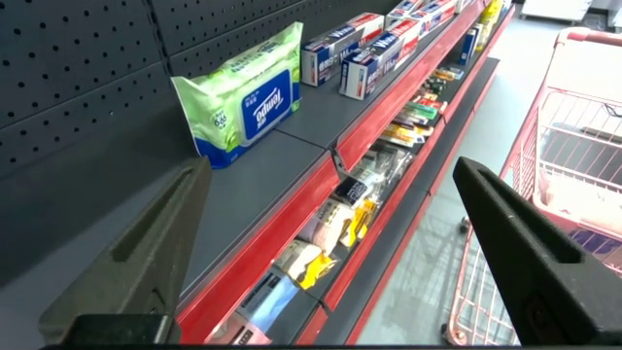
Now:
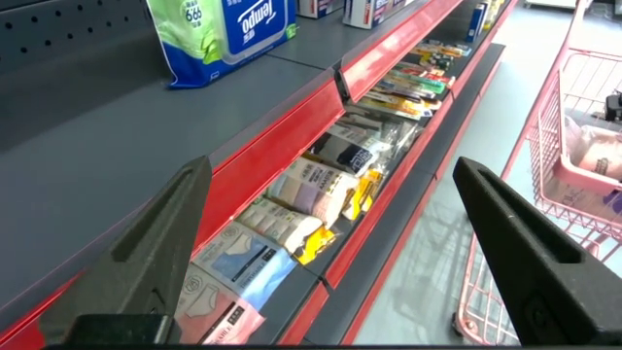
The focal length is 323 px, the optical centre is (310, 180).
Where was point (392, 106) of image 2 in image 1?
[387, 133]
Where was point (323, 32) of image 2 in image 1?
[322, 102]
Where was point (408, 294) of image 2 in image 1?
[403, 306]
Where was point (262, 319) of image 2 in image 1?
[269, 341]
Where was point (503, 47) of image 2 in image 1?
[498, 61]
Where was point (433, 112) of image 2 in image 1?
[426, 138]
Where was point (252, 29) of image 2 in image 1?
[264, 117]
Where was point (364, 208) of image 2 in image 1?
[360, 235]
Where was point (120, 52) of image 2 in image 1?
[149, 120]
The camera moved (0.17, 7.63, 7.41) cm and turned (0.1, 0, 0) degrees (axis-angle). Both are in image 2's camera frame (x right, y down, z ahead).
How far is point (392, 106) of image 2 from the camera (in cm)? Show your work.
Match in image 1: (387, 133)
Lens distortion: small
Without the rotation = (387, 133) rotated by (-0.1, 0, 0) degrees = (387, 134)
Disparity in y = 134 − 106 = 28 px
Pixels from centre = 134 − 180 = -46 px
Depth = (focal length × move down − pixels from centre × move ahead) ÷ disparity = (323 × 7.63 − (-46) × 7.41) ÷ 28 = (2464.49 − (-340.86)) ÷ 28 = 2805.35 ÷ 28 = 100.2 cm
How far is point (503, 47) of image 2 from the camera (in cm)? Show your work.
Match in image 1: (498, 61)
Lens distortion: small
Without the rotation = (498, 61) rotated by (-0.1, 0, 0) degrees = (498, 62)
Disparity in y = 62 − 47 = 15 px
Pixels from centre = 62 − 180 = -118 px
Depth = (focal length × move down − pixels from centre × move ahead) ÷ disparity = (323 × 7.63 − (-118) × 7.41) ÷ 15 = (2464.49 − (-874.38)) ÷ 15 = 3338.87 ÷ 15 = 222.6 cm
